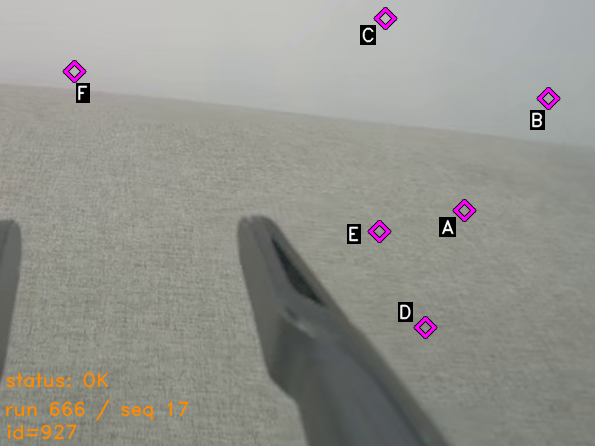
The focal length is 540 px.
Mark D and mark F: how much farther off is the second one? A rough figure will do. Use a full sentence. The depth of mark F exceeds that of mark D by 0.29 m.
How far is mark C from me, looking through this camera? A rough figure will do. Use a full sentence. In this image, the depth of mark C is roughly 0.64 m.
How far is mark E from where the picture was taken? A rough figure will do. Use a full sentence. Relative to the camera, mark E sits at a depth of 0.34 m.
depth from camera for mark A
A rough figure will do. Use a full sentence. Mark A sits 0.38 m from the camera.
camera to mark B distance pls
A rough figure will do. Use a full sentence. From where the picture was taken, mark B is about 0.76 m away.
